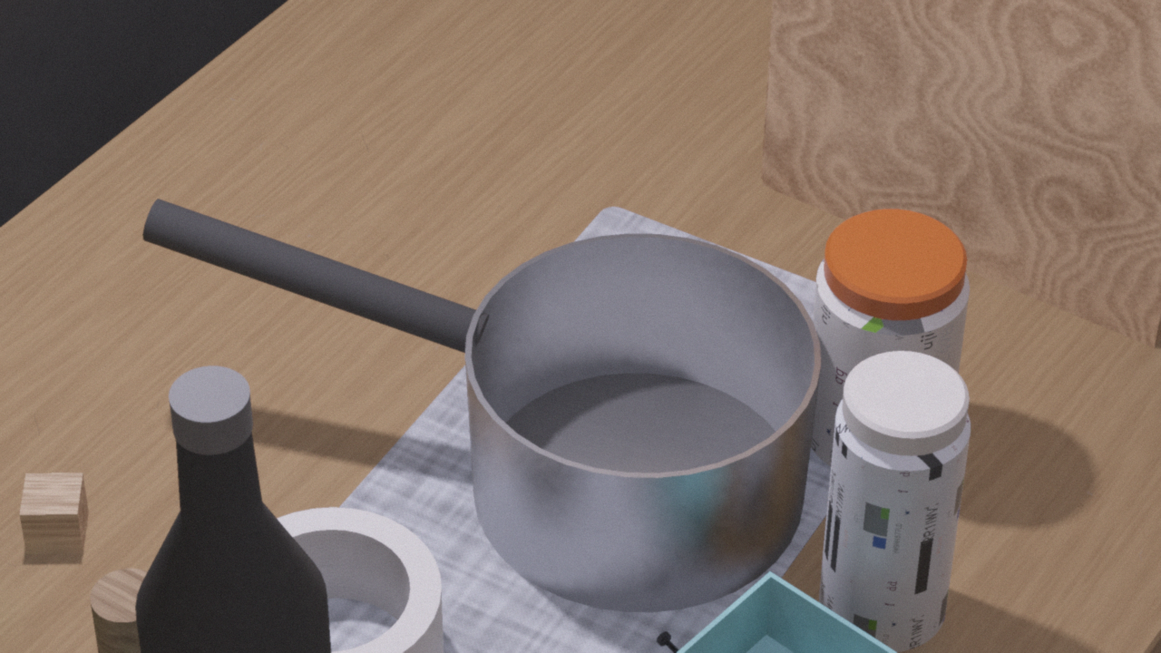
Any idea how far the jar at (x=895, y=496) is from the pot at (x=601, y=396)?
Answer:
approx. 0.24m
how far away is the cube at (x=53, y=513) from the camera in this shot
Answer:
approx. 1.44m
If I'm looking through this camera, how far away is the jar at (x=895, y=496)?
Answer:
approx. 1.34m
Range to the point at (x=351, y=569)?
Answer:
approx. 1.42m
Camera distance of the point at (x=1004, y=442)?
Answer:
approx. 1.52m
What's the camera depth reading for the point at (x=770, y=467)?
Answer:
approx. 1.40m
